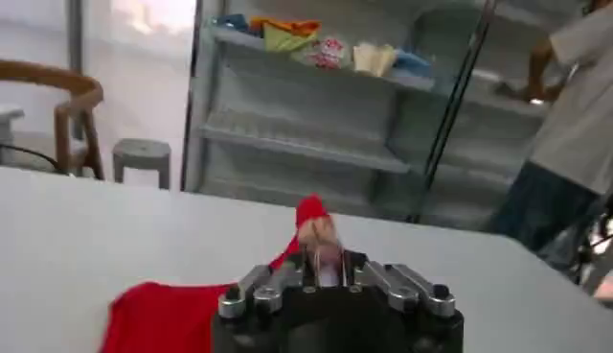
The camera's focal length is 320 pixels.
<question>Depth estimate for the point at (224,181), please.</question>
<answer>Depth: 1639 millimetres.</answer>
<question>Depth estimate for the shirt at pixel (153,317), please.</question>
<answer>Depth: 302 millimetres.</answer>
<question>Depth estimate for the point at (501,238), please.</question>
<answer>Depth: 708 millimetres.</answer>
